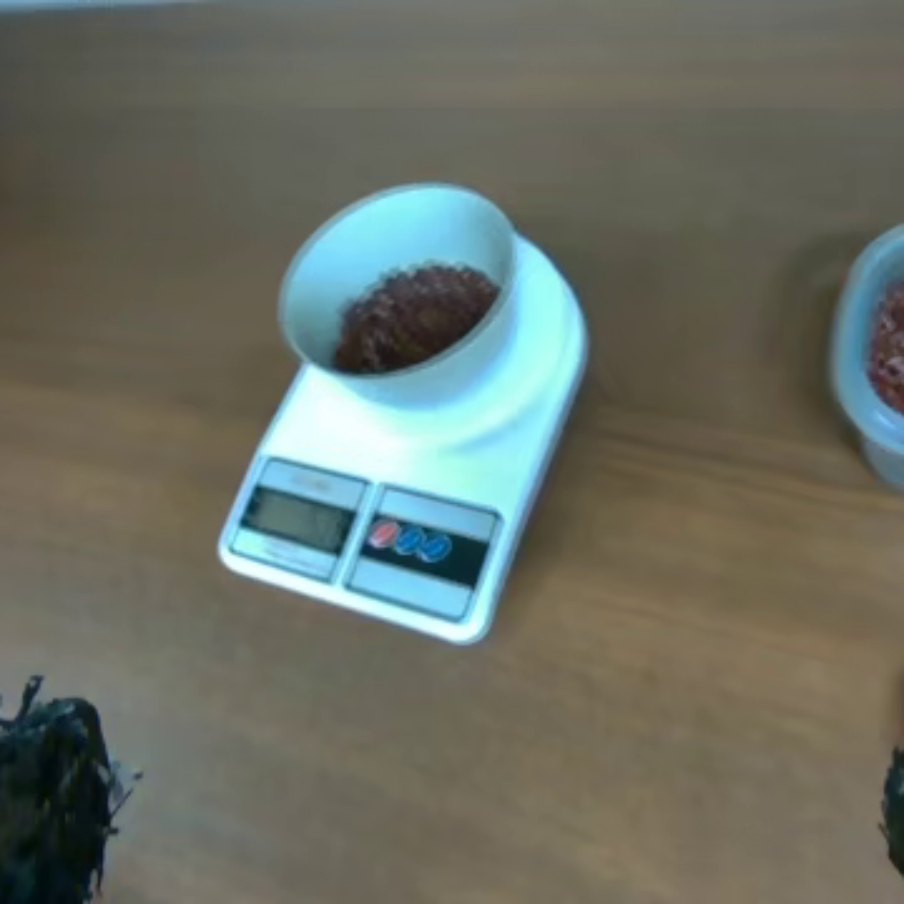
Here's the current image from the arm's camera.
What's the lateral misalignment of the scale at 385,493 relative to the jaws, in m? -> left: 0.065 m
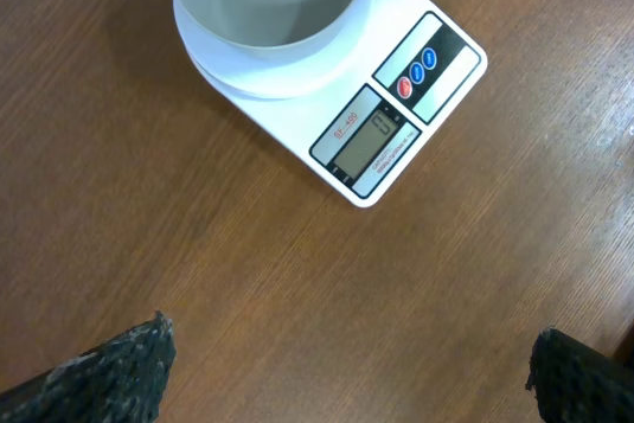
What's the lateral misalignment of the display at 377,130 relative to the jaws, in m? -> right: 0.014 m
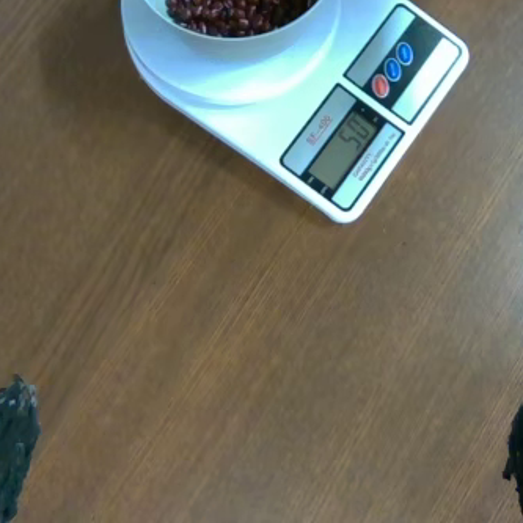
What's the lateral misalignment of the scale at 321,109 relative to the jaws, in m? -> right: 0.025 m
